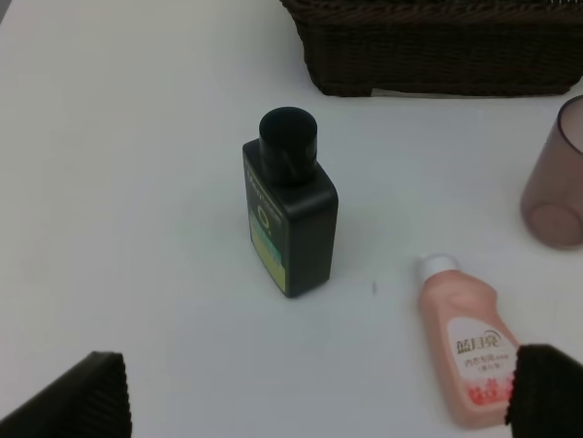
Does the point at x=108, y=33 lie farther from the camera than the point at x=363, y=368? True or false?
Answer:
true
What depth would a depth sensor at the camera report for the point at x=27, y=413? In centimeters, please. Just the number.
Answer:
8.7
Is the point at x=492, y=151 out past 32 cm from the camera? True or false?
Answer:
true
